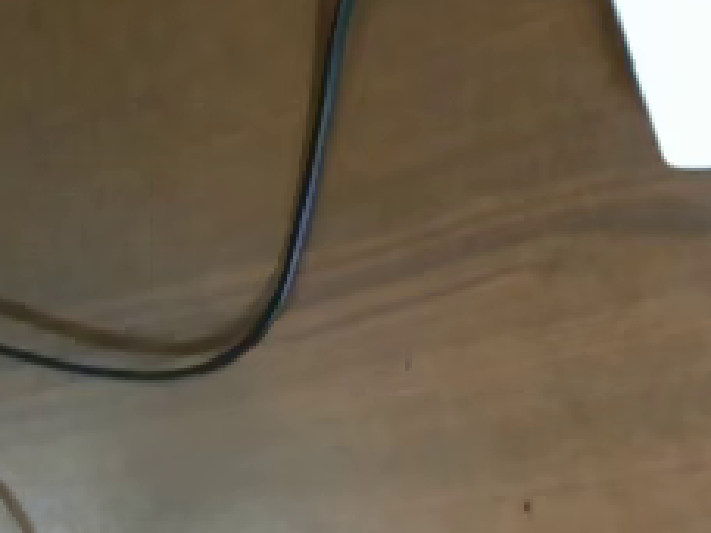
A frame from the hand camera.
What depth would a depth sensor at the camera report for the point at <198, 157>? Answer in centimetres. Just the number. 31.7
What's the distance to the point at <360, 303> from the camera position? Answer in centimetres. Just the number. 31.8
As seen in the photo, which lies farther from the camera: the point at <653, 88> or the point at <665, 388>? point at <665, 388>
From the camera's point of view, is the point at <319, 263> more than 70cm away? No.
Estimate the real-world distance between the point at <35, 129> and the point at <319, 263>. Answer in centimetres. Just the number. 10.3
